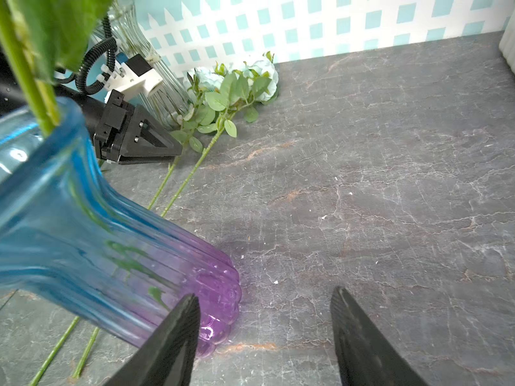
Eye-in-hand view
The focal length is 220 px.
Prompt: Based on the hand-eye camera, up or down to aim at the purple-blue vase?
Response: Up

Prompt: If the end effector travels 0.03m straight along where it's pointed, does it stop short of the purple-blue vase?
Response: No

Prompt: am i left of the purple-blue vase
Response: No

